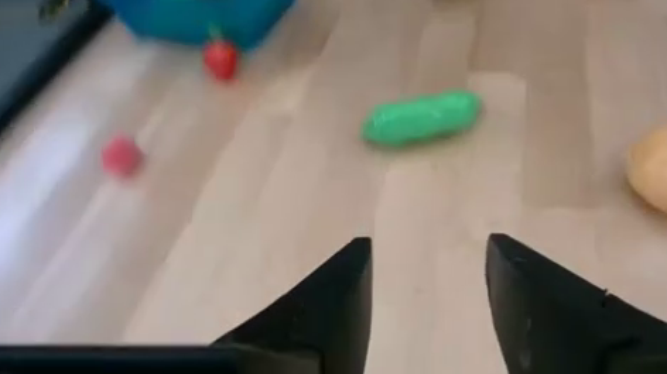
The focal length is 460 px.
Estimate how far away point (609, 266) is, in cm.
26.3
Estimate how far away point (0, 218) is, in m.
0.36
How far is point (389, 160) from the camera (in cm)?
34.1
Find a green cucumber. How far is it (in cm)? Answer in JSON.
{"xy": [420, 117], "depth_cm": 32.8}
